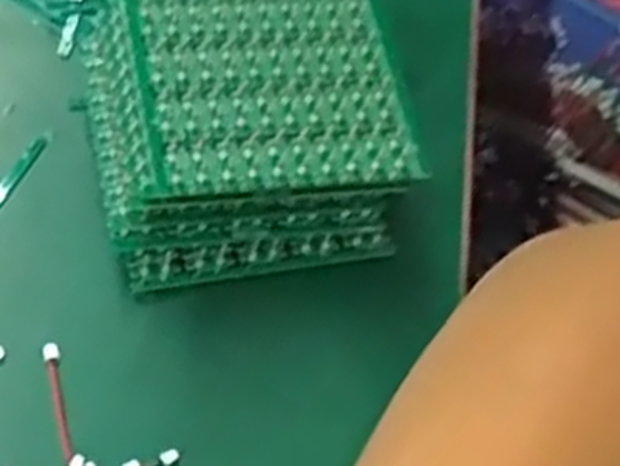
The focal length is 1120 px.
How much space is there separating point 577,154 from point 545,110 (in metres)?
0.08

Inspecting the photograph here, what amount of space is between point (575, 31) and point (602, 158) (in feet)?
0.56

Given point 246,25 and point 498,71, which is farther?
point 498,71

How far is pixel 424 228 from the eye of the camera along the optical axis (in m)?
0.38

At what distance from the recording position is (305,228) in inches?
14.31

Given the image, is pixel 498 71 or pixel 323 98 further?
pixel 498 71

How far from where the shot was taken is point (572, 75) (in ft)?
3.31

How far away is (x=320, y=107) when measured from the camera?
0.34m

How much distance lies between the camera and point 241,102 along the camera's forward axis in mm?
338

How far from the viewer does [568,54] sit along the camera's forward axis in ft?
3.64

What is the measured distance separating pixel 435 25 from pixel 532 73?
24.05 inches

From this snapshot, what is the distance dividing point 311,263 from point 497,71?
0.67 meters

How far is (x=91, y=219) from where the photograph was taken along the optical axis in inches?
14.14

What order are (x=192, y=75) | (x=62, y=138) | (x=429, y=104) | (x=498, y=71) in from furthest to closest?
(x=498, y=71) > (x=429, y=104) > (x=62, y=138) > (x=192, y=75)

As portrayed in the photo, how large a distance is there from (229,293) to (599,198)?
0.69 metres

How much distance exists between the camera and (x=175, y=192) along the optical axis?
1.054 feet

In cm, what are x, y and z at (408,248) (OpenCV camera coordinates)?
(3.3, 0.5, 37.8)

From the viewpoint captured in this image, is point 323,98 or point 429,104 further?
point 429,104

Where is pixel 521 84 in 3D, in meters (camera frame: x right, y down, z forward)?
(0.186, -0.130, 1.024)

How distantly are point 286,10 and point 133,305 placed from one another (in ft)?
0.35

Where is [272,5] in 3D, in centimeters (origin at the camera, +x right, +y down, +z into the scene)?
(-1.2, -7.2, 36.1)

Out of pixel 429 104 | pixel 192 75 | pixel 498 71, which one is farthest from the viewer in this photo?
pixel 498 71

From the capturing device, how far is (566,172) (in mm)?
987
